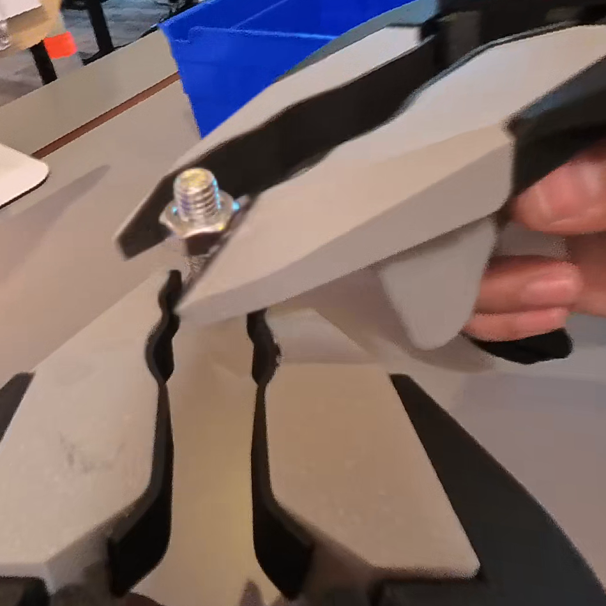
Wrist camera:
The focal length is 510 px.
how far away is the spot at x=318, y=20 from the spot at x=26, y=221
[centimeters] No need to be exact.
34 cm
From the camera's point of view, which is nearer: the spot at x=490, y=217 or the spot at x=146, y=135?
the spot at x=490, y=217
Find the distance between the spot at x=262, y=269 and the camera. [centimeters] No need to be exact.
9 cm
